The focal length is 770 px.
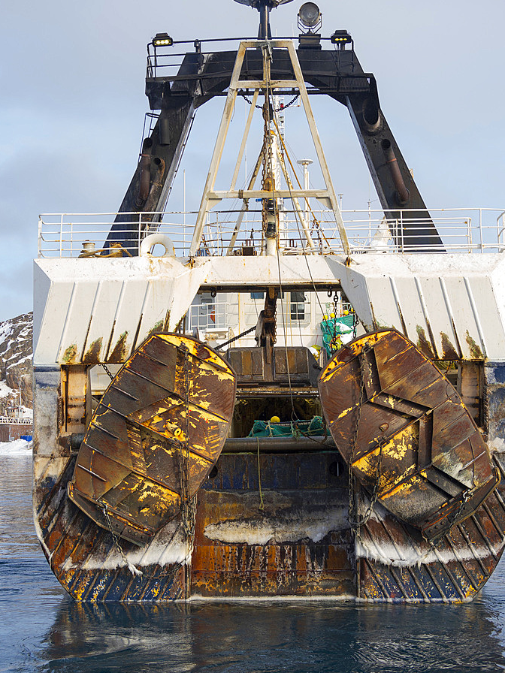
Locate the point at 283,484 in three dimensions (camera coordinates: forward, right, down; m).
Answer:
(10.44, 0.42, 2.00)

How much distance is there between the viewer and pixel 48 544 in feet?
32.1

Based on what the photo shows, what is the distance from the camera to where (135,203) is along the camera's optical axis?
61.8 ft

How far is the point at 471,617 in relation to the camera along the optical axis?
31.2 feet

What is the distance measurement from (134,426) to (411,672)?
13.2 feet

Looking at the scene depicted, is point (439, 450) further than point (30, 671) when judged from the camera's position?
Yes

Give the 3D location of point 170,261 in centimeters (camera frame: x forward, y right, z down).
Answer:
(1128, -120, -109)

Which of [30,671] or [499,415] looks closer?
[30,671]

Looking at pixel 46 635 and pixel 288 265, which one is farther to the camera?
pixel 288 265

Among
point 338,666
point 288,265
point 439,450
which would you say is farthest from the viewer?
point 288,265

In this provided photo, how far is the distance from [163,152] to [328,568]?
12.5 metres

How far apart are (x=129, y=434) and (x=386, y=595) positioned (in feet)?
12.7

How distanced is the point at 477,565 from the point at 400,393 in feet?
8.64

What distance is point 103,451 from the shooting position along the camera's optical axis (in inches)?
358

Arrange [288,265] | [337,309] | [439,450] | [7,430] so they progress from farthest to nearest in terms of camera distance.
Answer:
[7,430] > [337,309] > [288,265] > [439,450]

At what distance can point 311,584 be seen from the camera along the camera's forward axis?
10113mm

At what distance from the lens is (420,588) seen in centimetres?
984

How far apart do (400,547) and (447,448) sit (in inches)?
59.2

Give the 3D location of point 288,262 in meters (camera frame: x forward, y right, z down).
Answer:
(11.81, 0.54, -1.13)

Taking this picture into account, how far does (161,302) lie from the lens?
10.7 meters

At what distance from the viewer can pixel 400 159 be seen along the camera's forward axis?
19.2 meters

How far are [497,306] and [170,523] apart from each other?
5.24 m

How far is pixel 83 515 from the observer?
974 cm
